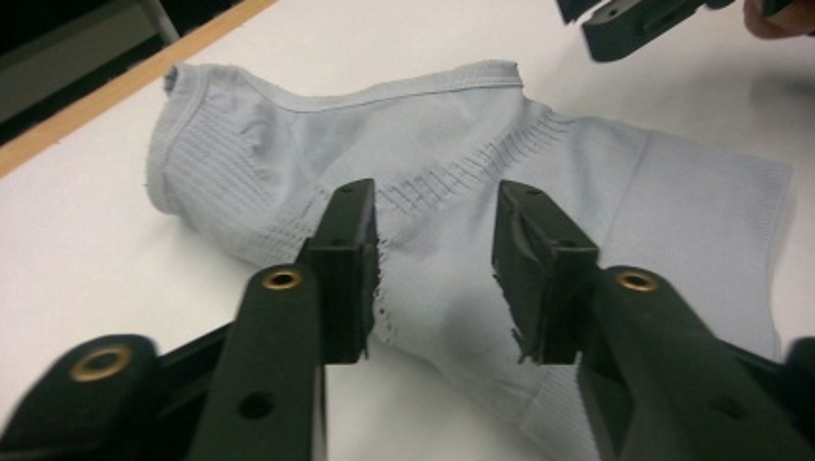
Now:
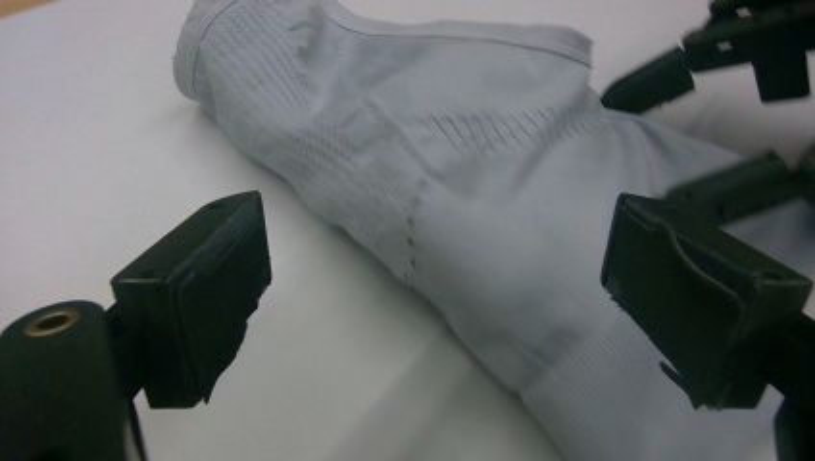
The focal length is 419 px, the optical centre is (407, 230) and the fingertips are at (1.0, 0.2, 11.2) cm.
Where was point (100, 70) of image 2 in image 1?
[89, 207]
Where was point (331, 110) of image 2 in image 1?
[290, 203]
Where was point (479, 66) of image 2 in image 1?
[415, 124]
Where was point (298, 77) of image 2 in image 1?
[257, 174]
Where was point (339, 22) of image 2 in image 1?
[287, 107]
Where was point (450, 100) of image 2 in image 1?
[392, 169]
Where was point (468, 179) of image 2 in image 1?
[424, 237]
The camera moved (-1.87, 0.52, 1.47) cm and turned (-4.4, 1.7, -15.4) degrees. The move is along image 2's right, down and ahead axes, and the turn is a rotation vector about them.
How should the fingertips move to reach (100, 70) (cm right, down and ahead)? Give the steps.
Same point in image 1: (89, 207)
Lens distortion: small, but there's too little parallax to triangulate reliably
Depth ≈ 24.1 cm
Right of the camera ≈ -17.9 cm
Down from the camera ≈ -9.4 cm
From the fingertips = (right, down, depth) - fingertips = (-17.9, -9.4, 24.1) - (1.0, 0.2, 11.2) = (-18.9, -9.6, 12.9) cm
Between the fingers? no
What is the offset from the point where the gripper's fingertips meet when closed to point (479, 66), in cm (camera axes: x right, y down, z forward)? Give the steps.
Same point in image 1: (415, 124)
Lens distortion: small
With the camera's turn undone = (415, 124) rotated by (4.4, -1.7, 15.4) degrees = (436, 94)
Parallax in x = 436 - 479 = -43 px
Pixels from centre = 436 - 407 = 29 px
Depth = (focal length * move right - pixels from centre * move ahead) / parallax = (419 * (-1.87) - 29 * 1.47) / (-43) = (-783.53 - 42.63) / (-43) = -826.16 / (-43) = 19.2 cm
Right of the camera = (x - centre x) * depth / focal length = (479 - 407) * 19.2 / 419 = 3.3 cm
Down from the camera = (y - centre y) * depth / focal length = (66 - 230) * 19.2 / 419 = -7.5 cm
From the fingertips = (right, down, depth) - fingertips = (3.3, -7.5, 19.2) - (1.0, 0.2, 11.2) = (2.3, -7.7, 8.0) cm
Between the fingers? no
